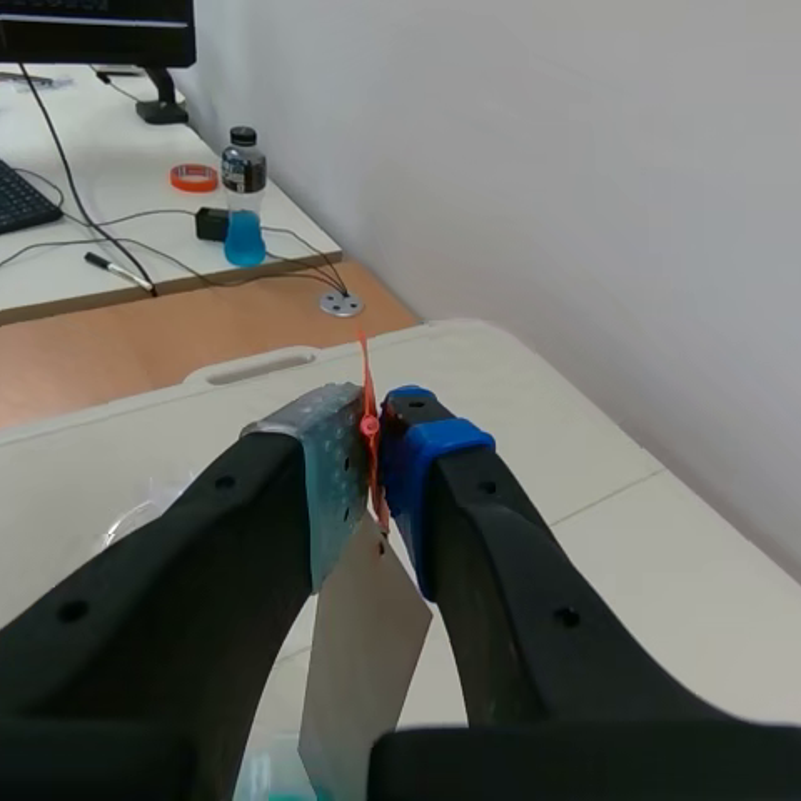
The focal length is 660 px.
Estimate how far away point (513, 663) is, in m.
0.064
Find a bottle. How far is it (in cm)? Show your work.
Pixel: (241, 159)
Endpoints: (244, 127), (244, 266)
Apparent size = 266 - 127 = 139 px
Real size ≈ 22.6 cm
Depth = focal length · real size / apparent size = 660 · 22.6 / 139 = 107.3 cm
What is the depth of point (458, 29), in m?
0.832
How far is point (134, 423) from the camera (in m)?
0.524
